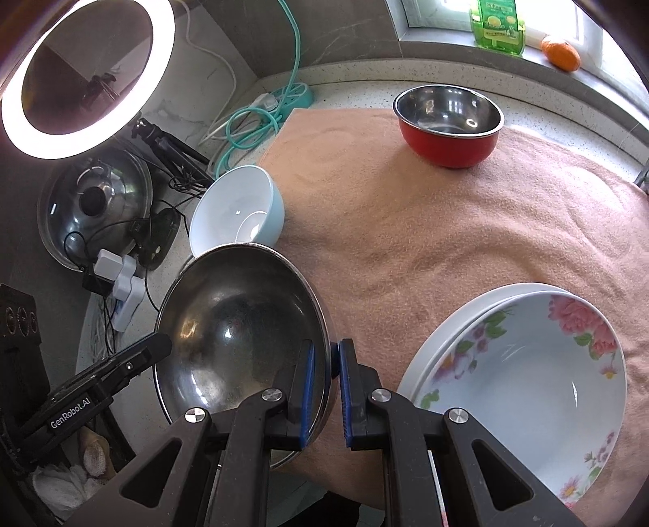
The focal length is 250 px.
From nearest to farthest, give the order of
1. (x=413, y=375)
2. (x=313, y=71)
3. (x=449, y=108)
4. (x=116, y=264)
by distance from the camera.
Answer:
1. (x=413, y=375)
2. (x=449, y=108)
3. (x=116, y=264)
4. (x=313, y=71)

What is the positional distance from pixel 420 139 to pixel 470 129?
0.078 m

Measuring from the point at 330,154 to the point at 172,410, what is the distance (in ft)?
1.001

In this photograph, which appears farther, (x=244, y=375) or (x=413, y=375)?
(x=244, y=375)

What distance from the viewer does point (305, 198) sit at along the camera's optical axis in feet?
0.863

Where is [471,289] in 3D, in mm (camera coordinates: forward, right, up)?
(177, 116, -6)

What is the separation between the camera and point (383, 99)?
0.333m

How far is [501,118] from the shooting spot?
0.493ft

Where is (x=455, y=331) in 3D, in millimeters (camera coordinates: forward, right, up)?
(132, 76, -30)

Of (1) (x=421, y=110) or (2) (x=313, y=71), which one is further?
(2) (x=313, y=71)

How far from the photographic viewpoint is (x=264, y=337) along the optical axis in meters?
0.165

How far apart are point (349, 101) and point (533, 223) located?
0.359 m

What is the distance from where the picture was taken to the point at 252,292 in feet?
0.554

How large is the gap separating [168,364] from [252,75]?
62.8 centimetres

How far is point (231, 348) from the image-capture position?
171 millimetres

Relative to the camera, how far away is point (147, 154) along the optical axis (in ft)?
1.340

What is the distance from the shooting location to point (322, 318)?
0.120 m

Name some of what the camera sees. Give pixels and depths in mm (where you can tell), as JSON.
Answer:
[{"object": "pale blue bowl", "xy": [237, 215], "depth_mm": 250}, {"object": "large steel bowl", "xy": [239, 333], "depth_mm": 172}, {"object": "ring light", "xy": [81, 72]}, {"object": "pink towel", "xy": [426, 227], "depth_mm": 202}]
